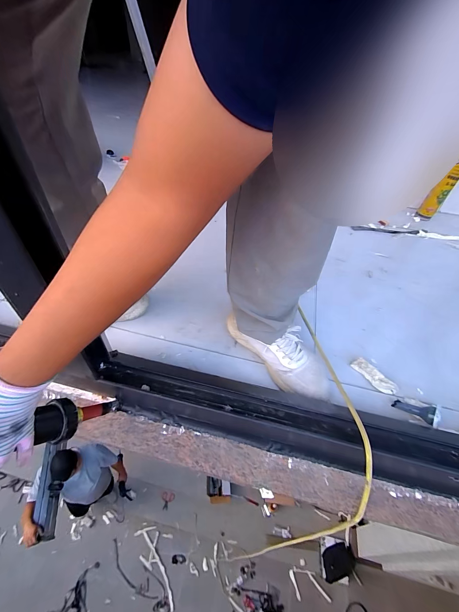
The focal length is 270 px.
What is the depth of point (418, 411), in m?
0.51
